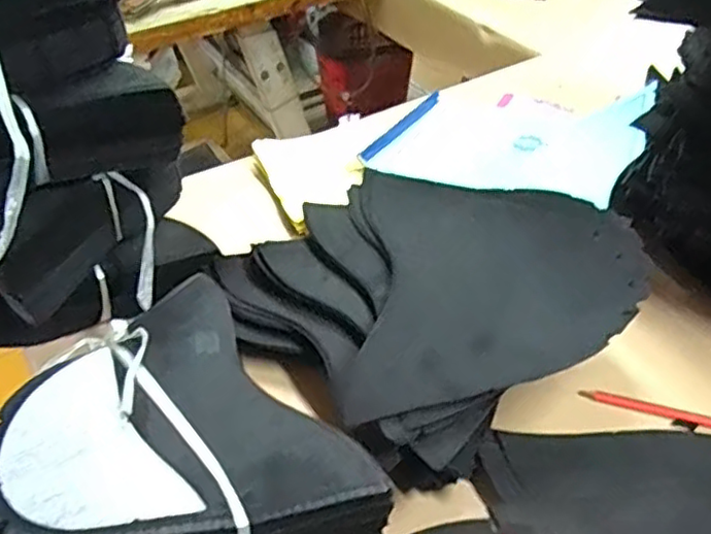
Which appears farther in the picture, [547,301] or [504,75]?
[504,75]

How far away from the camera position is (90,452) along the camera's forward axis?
42.9 cm

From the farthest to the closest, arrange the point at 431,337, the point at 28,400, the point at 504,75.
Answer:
1. the point at 504,75
2. the point at 431,337
3. the point at 28,400

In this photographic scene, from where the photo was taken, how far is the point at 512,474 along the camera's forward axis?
49.7 cm

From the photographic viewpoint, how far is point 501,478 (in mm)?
495

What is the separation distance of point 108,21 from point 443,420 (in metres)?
0.391

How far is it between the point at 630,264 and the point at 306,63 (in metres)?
1.625

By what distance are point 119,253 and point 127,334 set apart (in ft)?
0.353

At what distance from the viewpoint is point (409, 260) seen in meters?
0.571

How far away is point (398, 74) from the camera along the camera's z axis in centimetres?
182.6

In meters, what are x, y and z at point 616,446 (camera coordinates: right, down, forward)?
(0.200, 0.138, 0.519)

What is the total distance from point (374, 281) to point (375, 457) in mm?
152

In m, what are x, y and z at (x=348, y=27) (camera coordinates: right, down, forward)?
(-0.019, -0.668, 1.886)

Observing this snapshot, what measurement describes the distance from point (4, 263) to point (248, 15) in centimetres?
85.7

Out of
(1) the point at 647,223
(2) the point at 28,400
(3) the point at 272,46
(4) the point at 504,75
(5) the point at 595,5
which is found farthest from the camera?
(3) the point at 272,46

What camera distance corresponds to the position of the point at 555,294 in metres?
0.525

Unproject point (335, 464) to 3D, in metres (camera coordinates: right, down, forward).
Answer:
(-0.013, 0.131, 0.450)

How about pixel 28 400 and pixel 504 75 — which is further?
pixel 504 75

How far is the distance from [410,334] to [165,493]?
20.9 centimetres

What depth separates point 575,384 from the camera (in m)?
0.580

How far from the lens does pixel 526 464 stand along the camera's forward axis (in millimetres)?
506

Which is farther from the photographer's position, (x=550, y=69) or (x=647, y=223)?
(x=550, y=69)

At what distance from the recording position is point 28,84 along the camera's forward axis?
48.7cm
